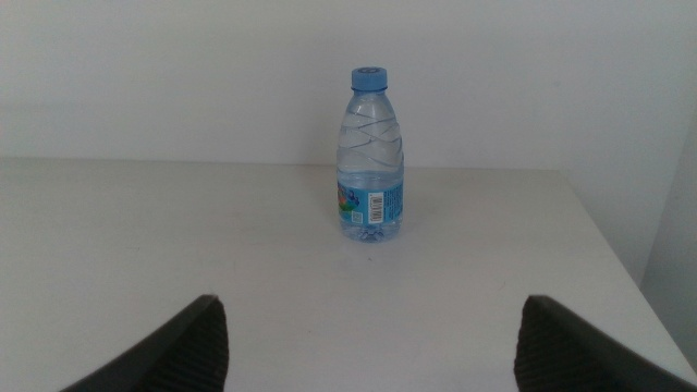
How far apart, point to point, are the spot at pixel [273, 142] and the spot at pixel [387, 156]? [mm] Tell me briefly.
It's about 248 mm.
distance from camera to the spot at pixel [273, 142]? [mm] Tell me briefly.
Close to 662 mm.
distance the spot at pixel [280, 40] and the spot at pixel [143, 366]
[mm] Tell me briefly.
roughly 562 mm
